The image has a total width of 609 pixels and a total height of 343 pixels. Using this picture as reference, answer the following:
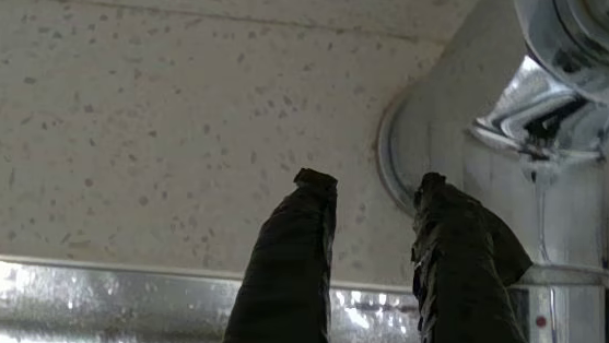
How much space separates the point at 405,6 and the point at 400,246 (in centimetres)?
8.2

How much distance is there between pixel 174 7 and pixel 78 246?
9.0cm

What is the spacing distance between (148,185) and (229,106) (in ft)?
0.13

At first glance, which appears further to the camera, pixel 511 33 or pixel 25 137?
pixel 25 137

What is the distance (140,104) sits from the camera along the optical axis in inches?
10.02

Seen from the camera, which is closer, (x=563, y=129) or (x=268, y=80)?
(x=563, y=129)

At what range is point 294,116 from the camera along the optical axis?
0.851ft

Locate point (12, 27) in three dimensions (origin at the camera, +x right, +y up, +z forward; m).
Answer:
(-0.102, 0.050, 0.256)

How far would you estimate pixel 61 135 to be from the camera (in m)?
0.25

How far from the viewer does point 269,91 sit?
26.0 centimetres

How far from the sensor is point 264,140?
0.841 ft

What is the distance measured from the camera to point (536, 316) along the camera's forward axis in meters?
0.16

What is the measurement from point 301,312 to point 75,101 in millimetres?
176

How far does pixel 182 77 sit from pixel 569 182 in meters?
0.14

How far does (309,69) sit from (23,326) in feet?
0.86

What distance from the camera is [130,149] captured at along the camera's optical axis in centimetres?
25.1

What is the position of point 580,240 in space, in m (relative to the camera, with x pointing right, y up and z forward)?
(0.064, -0.016, 0.166)

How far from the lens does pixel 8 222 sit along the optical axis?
9.45 inches

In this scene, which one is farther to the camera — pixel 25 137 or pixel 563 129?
pixel 25 137

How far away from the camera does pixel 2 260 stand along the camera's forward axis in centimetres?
23.9

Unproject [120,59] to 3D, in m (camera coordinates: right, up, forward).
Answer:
(-0.065, 0.039, 0.257)
